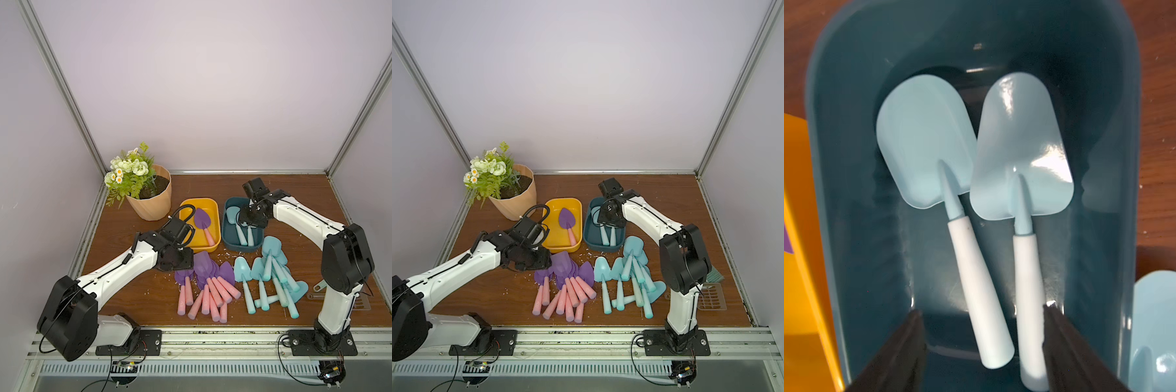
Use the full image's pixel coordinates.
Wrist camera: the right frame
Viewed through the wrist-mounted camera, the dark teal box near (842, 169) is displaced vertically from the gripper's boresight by 3.9 centimeters up.
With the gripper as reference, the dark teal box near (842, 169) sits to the left.
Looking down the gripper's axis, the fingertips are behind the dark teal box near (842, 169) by 7.1 centimeters.
